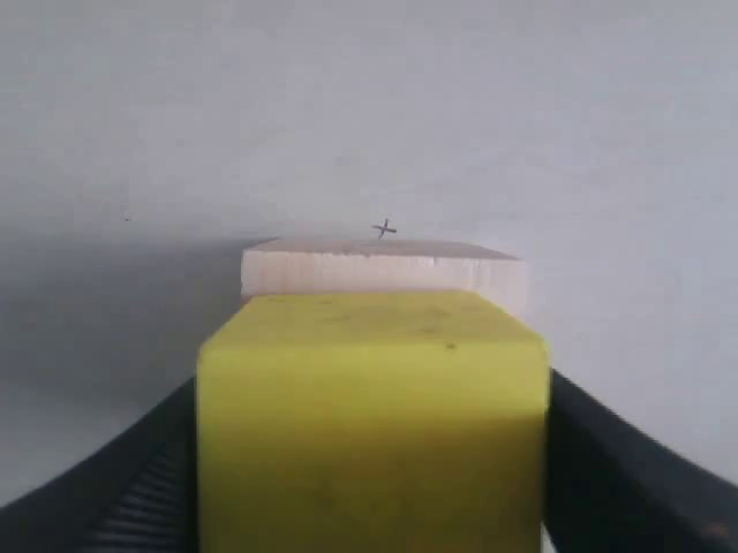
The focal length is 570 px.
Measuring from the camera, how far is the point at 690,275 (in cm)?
23.5

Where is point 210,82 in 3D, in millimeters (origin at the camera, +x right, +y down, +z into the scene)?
(-62, -69, 228)

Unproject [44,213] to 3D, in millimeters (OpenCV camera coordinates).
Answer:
(-130, -17, 232)

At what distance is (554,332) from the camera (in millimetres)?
237

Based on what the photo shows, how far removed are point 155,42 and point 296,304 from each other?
149 mm

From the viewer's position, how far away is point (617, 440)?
0.284ft

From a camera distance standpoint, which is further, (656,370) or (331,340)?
(656,370)

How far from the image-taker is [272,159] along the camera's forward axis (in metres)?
0.231

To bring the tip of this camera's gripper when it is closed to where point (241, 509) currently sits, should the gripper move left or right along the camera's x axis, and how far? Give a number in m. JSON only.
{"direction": "left", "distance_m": 0.022}

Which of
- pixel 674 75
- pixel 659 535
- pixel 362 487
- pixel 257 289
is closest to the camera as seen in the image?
pixel 659 535

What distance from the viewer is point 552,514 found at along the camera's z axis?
104 millimetres

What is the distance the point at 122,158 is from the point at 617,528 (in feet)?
0.705

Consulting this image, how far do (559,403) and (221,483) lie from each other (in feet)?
0.191

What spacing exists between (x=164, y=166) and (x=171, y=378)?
0.087 m

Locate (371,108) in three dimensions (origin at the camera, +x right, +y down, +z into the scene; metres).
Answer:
(0.002, -0.059, 0.229)

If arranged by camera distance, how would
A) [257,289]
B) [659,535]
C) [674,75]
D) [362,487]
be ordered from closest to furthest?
[659,535], [362,487], [257,289], [674,75]

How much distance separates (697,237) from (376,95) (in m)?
0.143

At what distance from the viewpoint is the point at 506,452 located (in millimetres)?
95

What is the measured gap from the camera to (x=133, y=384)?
0.781ft

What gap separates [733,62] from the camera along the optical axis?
229 mm

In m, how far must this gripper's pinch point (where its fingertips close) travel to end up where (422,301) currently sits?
0.031

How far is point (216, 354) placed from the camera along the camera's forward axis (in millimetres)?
91

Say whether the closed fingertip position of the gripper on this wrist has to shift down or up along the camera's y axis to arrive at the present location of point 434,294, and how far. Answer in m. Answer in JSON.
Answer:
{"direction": "up", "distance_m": 0.023}

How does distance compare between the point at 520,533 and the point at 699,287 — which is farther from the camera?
the point at 699,287

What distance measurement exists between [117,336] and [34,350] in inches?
1.36

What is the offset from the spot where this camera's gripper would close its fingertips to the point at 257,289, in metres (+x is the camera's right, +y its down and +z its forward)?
(-0.031, -0.024, 0.034)

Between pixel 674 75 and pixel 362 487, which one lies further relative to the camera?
pixel 674 75
